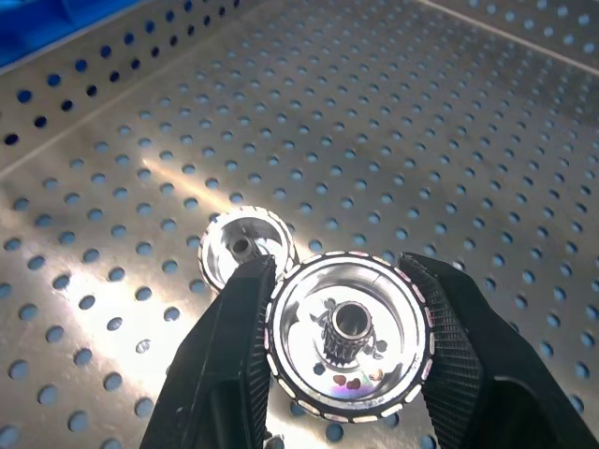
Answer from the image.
**Do you think the spot at pixel <45, 322> or the flanged roller near <349, 340> is closer to the camera?
A. the spot at pixel <45, 322>
B. the flanged roller near <349, 340>**
B

**How much distance separates the camera from the spot at pixel <29, 75>?
A. 168mm
B. 243mm
C. 117mm
D. 81mm**
A

**What is the distance between the flanged roller near <349, 340> and the spot at pixel <29, 75>, measured point to point?
A. 364mm
B. 711mm
C. 1391mm
D. 186mm**
D

